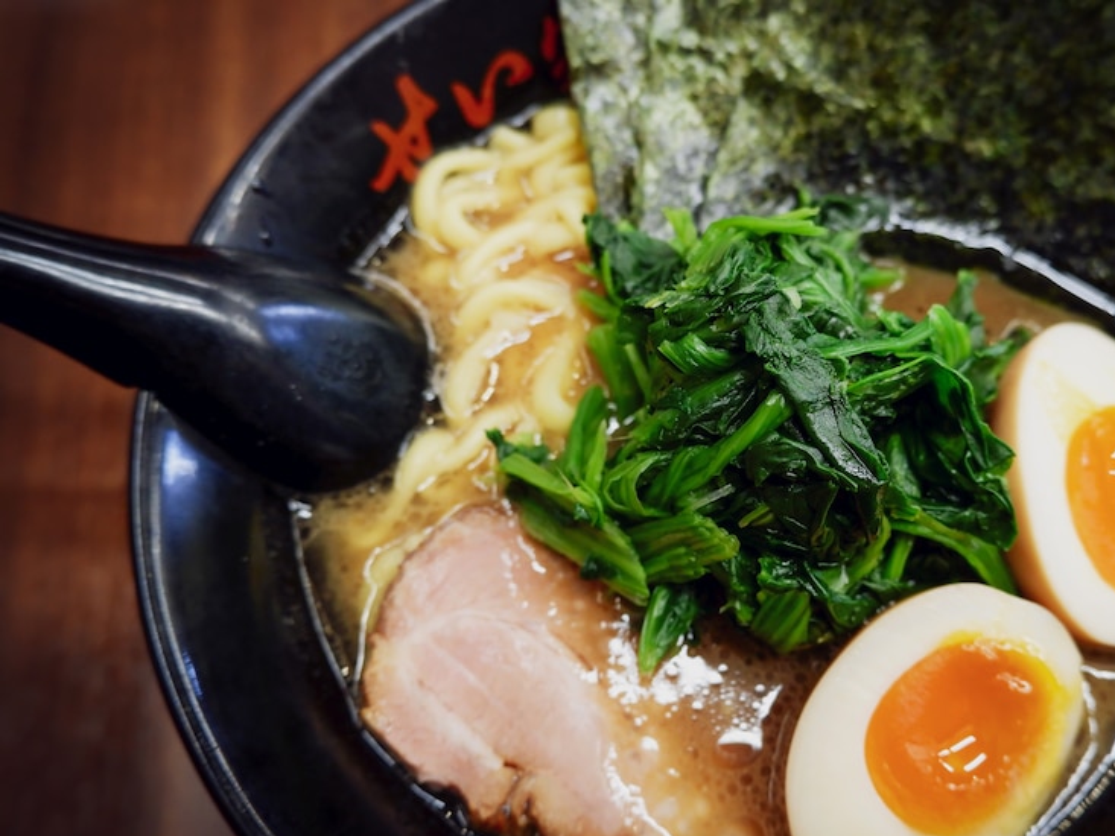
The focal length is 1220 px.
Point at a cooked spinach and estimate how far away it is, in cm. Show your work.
Pixel: (771, 432)
Edge pixels: (493, 432), (1009, 455)
Apparent size = sqrt((1009 - 493)**2 + (455 - 432)**2) = 517 px
Real size ~ 8.1 cm
Distance = focal length * real size / apparent size = 1220 * 8.1 / 517 = 19.1 cm
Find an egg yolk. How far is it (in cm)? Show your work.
Pixel: (960, 734)
Edge pixels: (893, 812), (1030, 655)
Apparent size = sqrt((1030 - 893)**2 + (812 - 655)**2) = 208 px
Real size ~ 3.1 cm
Distance = focal length * real size / apparent size = 1220 * 3.1 / 208 = 18.2 cm
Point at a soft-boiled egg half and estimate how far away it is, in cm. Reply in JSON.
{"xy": [1108, 493], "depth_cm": 19.9}
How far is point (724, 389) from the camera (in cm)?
18.4
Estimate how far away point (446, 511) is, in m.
0.21
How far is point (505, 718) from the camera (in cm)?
19.6
